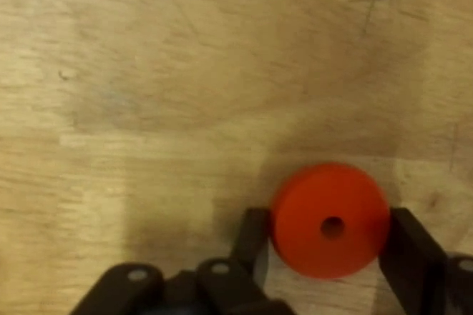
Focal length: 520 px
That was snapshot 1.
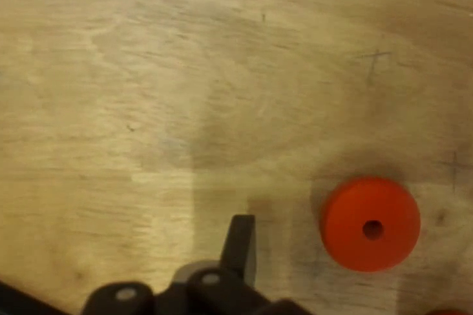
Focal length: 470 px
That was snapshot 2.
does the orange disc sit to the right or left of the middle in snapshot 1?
right

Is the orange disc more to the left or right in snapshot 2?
right

